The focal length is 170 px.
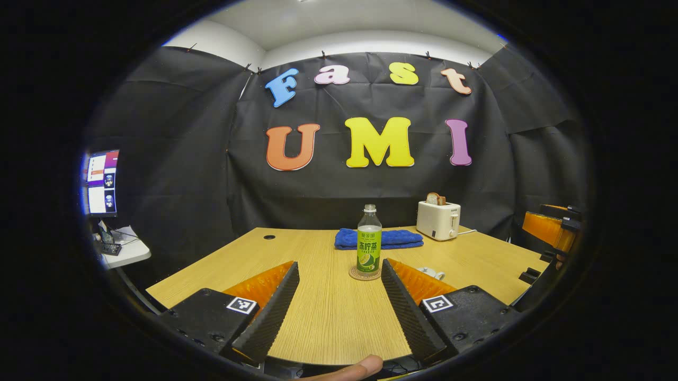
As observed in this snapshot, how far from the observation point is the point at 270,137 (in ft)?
2.701

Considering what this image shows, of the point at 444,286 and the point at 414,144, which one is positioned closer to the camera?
the point at 444,286

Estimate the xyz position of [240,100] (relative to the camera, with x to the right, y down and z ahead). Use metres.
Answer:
(-0.651, -0.694, 0.830)

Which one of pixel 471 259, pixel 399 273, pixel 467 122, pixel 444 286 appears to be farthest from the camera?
pixel 467 122

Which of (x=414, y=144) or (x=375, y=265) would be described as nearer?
(x=375, y=265)

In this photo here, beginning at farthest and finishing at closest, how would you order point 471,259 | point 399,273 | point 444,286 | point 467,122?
point 467,122, point 471,259, point 399,273, point 444,286

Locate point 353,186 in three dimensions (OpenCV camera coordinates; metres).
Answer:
(0.070, -0.033, 0.791)

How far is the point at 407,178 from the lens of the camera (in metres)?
0.773

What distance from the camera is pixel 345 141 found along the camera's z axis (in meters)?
0.794

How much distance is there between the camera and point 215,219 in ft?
2.345

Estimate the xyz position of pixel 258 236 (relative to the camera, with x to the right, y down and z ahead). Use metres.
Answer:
(-0.353, 0.218, 0.664)

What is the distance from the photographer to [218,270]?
34.0 centimetres

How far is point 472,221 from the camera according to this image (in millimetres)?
726

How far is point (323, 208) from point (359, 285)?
20.03 inches

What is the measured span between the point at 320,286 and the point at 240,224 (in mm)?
706

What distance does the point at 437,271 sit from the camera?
0.355 metres

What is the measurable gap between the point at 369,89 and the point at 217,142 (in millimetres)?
914

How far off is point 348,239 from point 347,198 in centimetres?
26.1

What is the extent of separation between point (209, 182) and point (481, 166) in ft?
4.752

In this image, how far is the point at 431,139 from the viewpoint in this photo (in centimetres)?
75.2

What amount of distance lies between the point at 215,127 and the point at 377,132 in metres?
0.897

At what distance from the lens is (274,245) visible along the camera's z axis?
576mm

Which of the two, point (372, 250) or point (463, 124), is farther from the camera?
point (463, 124)
